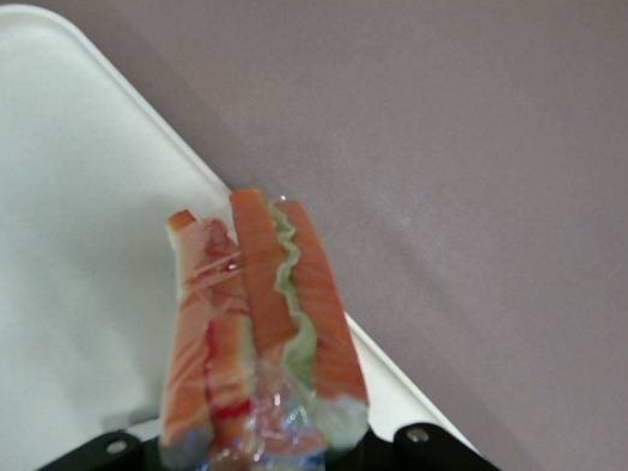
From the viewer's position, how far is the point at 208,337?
10.6 cm

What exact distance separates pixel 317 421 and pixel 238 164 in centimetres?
15.4

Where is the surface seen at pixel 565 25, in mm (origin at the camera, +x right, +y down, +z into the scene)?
(131, -110, 241)

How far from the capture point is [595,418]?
25.4 cm

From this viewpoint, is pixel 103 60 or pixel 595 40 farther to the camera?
pixel 595 40

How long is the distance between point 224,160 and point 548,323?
7.49 inches

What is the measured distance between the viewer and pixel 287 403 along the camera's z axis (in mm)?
95

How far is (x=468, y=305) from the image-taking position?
24.2 centimetres

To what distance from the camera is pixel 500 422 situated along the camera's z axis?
9.76 inches

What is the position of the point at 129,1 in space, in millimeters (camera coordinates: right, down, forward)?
(-88, -111, 215)

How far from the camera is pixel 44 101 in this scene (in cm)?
21.1

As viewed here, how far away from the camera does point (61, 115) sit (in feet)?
0.696

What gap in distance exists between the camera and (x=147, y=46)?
0.711ft

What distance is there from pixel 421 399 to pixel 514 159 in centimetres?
13.4

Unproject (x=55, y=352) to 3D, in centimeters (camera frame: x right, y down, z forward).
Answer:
(-12.4, 5.6, 21.7)

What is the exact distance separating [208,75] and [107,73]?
0.047 metres

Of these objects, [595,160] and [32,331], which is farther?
[595,160]

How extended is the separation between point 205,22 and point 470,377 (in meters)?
0.225

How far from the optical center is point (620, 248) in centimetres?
25.1

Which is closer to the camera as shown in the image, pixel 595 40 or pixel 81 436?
pixel 81 436

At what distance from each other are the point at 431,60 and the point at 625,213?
134 millimetres
